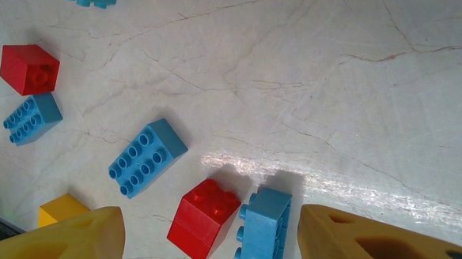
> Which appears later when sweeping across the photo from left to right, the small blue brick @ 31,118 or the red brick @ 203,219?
the red brick
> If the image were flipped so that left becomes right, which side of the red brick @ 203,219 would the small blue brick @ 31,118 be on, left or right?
right
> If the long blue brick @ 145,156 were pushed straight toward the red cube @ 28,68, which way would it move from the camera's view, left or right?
left
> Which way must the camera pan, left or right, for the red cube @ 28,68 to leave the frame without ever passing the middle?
right
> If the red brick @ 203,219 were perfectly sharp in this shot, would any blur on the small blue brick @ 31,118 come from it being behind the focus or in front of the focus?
behind the focus
